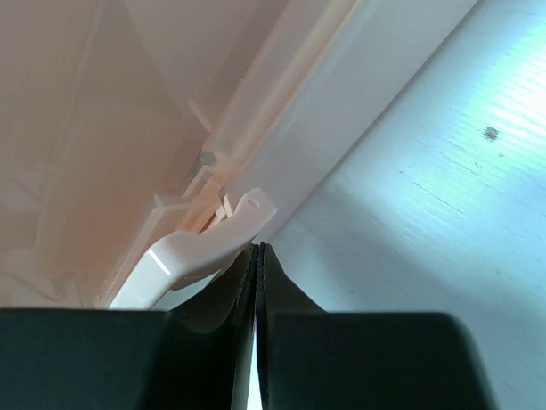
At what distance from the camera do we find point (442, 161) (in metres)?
0.174

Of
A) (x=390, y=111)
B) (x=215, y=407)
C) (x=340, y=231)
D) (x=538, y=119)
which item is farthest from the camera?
(x=340, y=231)

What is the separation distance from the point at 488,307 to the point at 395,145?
0.093 m

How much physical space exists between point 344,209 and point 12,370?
0.192 metres

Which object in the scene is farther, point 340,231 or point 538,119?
point 340,231

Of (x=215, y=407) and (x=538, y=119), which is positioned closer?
(x=215, y=407)

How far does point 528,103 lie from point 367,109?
0.242 feet

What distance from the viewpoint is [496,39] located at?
0.512 feet

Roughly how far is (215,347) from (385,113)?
0.173 metres

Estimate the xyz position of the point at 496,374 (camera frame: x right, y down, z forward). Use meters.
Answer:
(0.110, 0.084, 0.168)

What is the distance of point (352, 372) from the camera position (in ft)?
0.098

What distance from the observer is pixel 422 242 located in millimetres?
184

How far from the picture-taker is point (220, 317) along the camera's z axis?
0.072 metres

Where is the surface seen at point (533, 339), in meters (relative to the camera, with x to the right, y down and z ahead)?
(0.120, 0.062, 0.158)

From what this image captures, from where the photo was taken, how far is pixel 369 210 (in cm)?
20.0

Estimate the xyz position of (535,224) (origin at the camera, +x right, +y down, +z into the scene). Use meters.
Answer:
(0.117, 0.009, 0.153)

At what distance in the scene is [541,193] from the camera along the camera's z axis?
15.1 centimetres

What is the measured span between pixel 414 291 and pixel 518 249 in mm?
54

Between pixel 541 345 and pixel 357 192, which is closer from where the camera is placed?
pixel 541 345

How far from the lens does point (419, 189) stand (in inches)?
7.18

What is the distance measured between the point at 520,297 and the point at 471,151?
0.235 ft

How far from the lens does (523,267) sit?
6.21 inches

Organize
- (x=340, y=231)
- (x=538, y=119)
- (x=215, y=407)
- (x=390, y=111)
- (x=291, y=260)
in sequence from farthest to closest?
(x=291, y=260)
(x=340, y=231)
(x=390, y=111)
(x=538, y=119)
(x=215, y=407)
